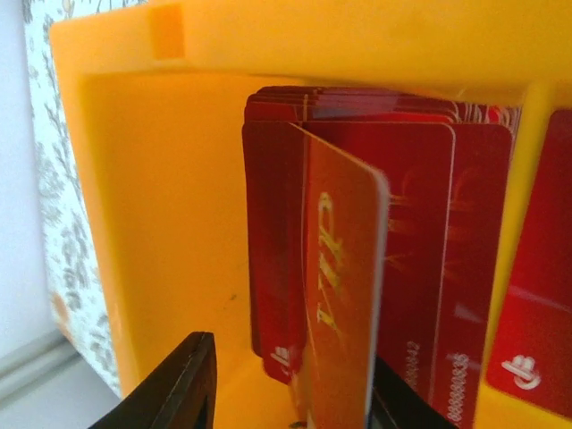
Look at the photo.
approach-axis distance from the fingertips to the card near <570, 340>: 0.7cm
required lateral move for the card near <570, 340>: Right
